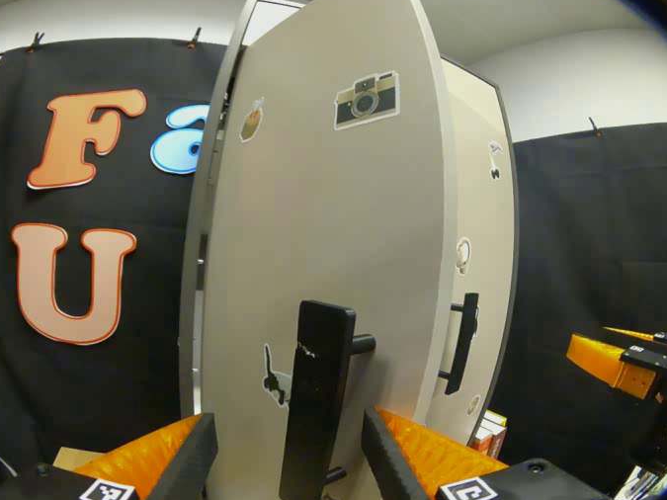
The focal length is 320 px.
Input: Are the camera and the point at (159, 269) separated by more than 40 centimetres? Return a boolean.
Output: true
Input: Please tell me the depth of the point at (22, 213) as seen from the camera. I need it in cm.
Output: Maybe 44.4 centimetres.
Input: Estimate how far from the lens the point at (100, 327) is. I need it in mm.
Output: Roughly 546 millimetres.
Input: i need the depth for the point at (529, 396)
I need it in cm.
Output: Close to 106.1 centimetres.
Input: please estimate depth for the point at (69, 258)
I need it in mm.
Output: 513 millimetres or so.
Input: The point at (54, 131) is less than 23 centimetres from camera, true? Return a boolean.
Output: false
